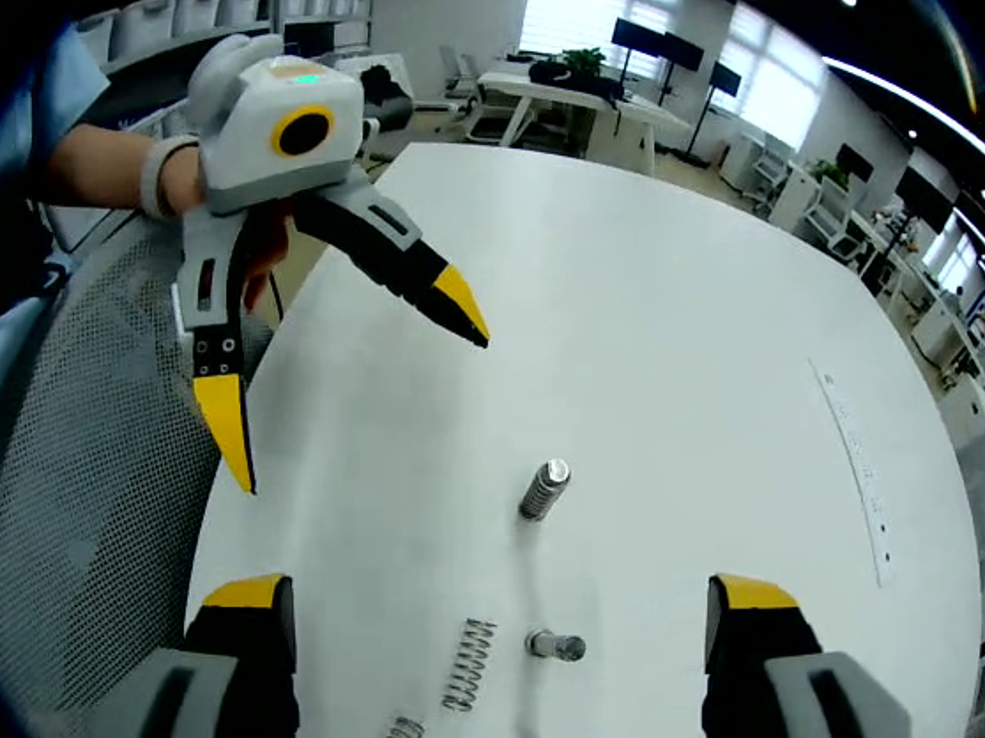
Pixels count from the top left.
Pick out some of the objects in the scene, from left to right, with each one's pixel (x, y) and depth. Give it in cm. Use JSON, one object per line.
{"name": "metal spring", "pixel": [469, 662], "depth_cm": 16.4}
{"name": "white desk", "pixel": [658, 121], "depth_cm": 142.8}

